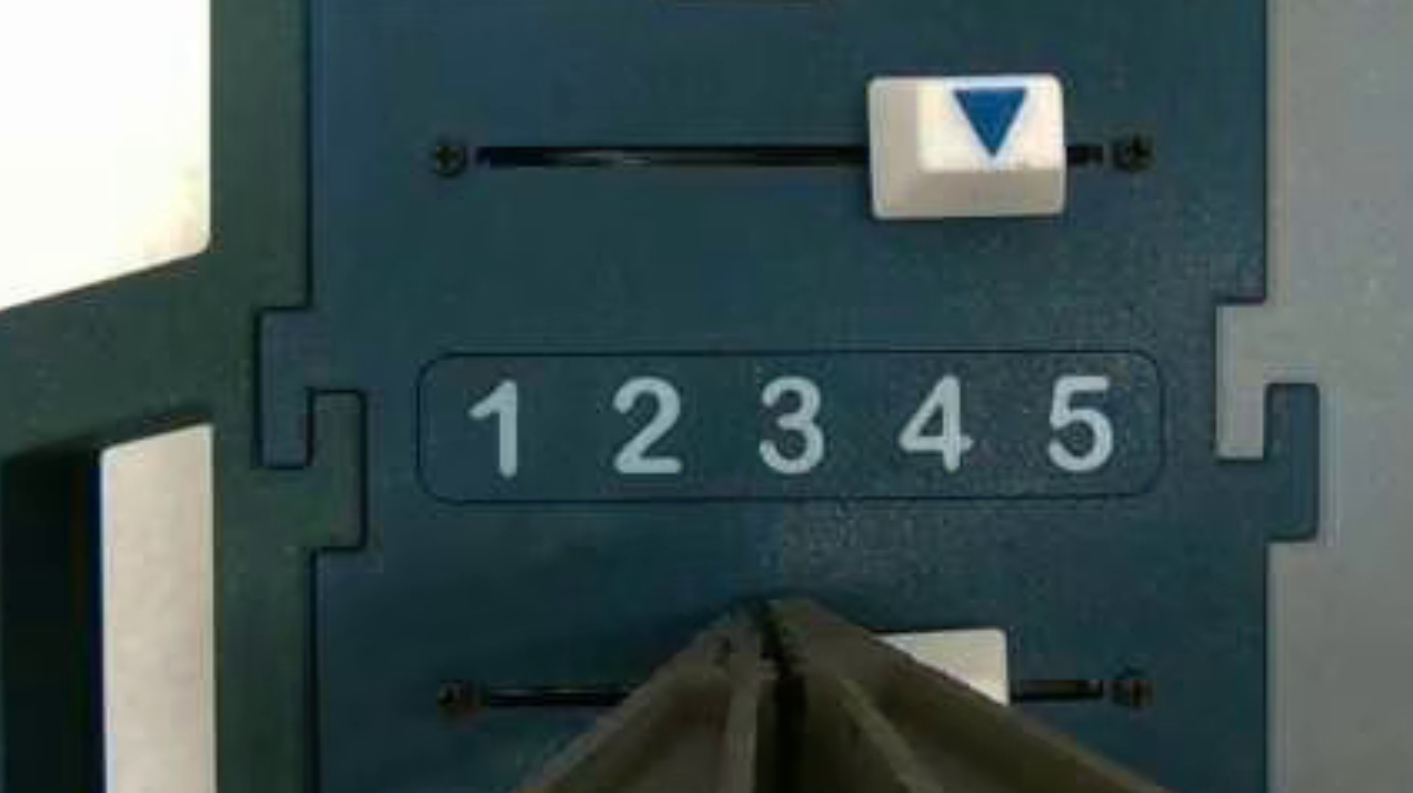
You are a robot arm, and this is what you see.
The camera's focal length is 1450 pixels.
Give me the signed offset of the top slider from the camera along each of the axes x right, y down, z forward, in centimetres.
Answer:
(2.8, -2.6, 13.7)
